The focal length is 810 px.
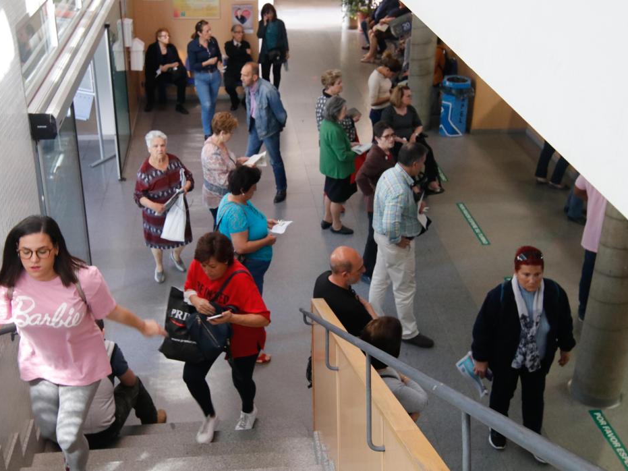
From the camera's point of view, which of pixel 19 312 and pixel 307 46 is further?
pixel 307 46

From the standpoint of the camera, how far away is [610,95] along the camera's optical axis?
2.12 m

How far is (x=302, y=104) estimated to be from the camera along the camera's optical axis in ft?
45.8

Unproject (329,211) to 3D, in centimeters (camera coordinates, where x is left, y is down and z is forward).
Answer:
(-17, -27, 908)

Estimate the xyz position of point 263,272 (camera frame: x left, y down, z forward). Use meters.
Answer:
(0.40, 0.30, 6.42)

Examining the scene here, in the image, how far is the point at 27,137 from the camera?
17.6ft

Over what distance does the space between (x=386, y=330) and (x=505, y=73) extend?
1818mm

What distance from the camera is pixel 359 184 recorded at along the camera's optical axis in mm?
7877

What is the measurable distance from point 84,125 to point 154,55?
273cm

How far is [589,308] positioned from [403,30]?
394 inches

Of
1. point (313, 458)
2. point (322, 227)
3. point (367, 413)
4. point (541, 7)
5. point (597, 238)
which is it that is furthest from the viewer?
point (322, 227)

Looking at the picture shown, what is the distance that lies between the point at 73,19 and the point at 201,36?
4.02 m

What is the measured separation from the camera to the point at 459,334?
723cm

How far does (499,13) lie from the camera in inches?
119

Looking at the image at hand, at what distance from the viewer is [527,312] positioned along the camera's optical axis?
5198mm

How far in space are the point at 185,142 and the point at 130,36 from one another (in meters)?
1.78

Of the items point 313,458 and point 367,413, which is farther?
point 313,458

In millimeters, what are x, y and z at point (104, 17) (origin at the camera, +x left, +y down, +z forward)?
(2412, -2501, 9316)

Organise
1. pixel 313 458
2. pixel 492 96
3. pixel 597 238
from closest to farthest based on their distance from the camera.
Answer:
1. pixel 313 458
2. pixel 597 238
3. pixel 492 96

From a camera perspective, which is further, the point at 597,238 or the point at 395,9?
the point at 395,9

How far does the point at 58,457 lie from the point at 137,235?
14.1 ft

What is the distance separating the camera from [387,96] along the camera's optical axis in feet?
34.5

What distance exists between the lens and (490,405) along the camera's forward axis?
5.70 meters
